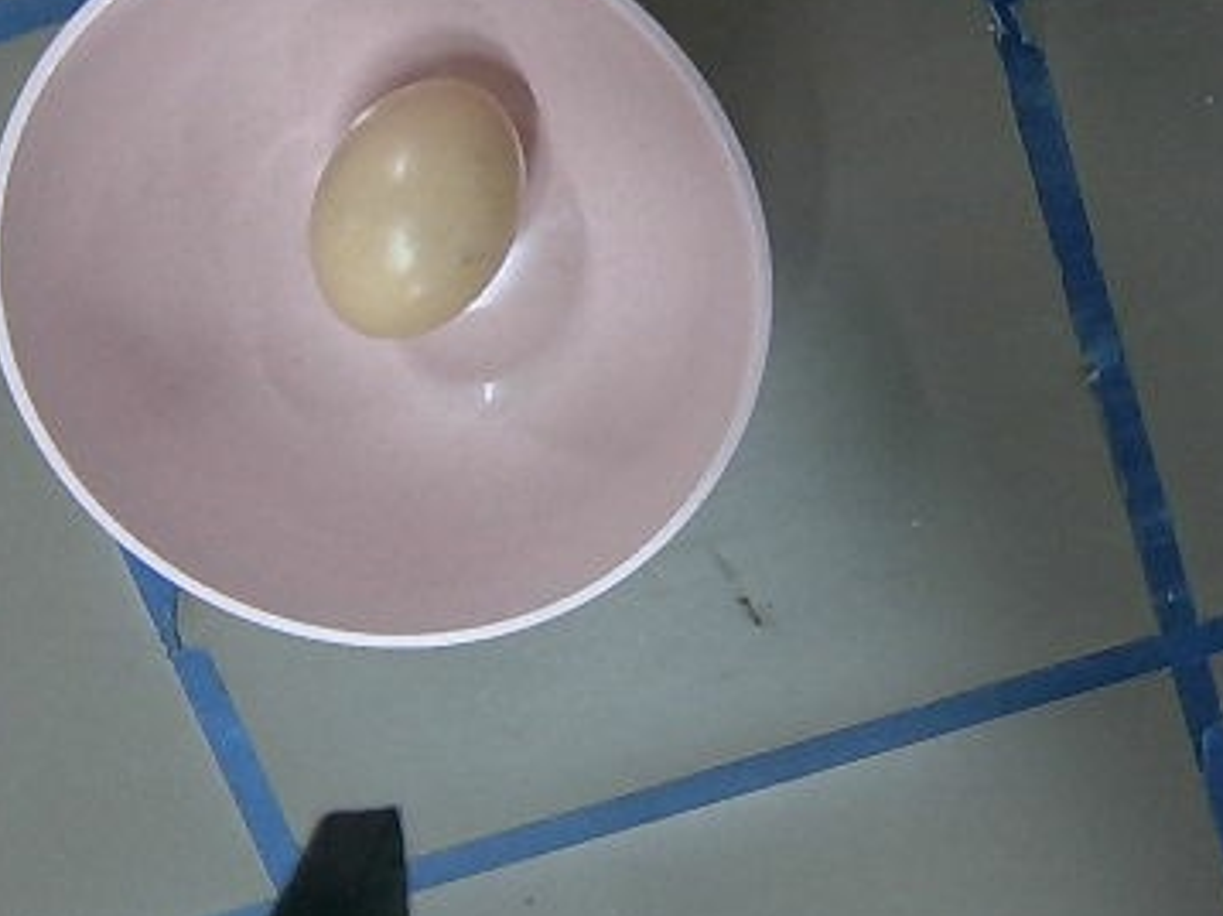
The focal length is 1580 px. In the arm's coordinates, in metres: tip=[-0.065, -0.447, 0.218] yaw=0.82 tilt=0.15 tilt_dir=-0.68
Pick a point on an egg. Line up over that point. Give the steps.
Egg: pixel (421, 186)
Where the gripper would land: (771, 290)
Error right in the image ≈ -0.074 m
Error up in the image ≈ 0.034 m
Image right, in the arm's axes = (cos(yaw), sin(yaw)) = (cos(0.82), sin(0.82)) = (0.682, 0.731)
Image up, in the arm's axes = (-sin(yaw), cos(yaw)) = (-0.731, 0.682)
Move = error right × image right + error up × image up = -0.074 × (0.682, 0.731) + 0.034 × (-0.731, 0.682) = (-0.075, -0.031) m
Goal = tip + move = (-0.065, -0.447) + (-0.075, -0.031) = (-0.140, -0.478) m
Length of the move = √((-0.075)² + (-0.031)²) = 0.081 m
Lined up already (within 0.02 m)? 0.081 ≥ 0.02, so no
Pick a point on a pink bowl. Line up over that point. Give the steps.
Pink bowl: pixel (442, 487)
Where the gripper would land: (771, 290)
Error right in the image ≈ -0.075 m
Error up in the image ≈ -0.037 m
Image right, in the arm's axes = (cos(yaw), sin(yaw)) = (cos(0.82), sin(0.82)) = (0.682, 0.731)
Image up, in the arm's axes = (-sin(yaw), cos(yaw)) = (-0.731, 0.682)
Move = error right × image right + error up × image up = -0.075 × (0.682, 0.731) + (-0.037) × (-0.731, 0.682) = (-0.024, -0.080) m
Goal = tip + move = (-0.065, -0.447) + (-0.024, -0.080) = (-0.089, -0.527) m
Length of the move = √((-0.024)² + (-0.080)²) = 0.084 m
Lined up already (within 0.02 m)? 0.084 ≥ 0.02, so no
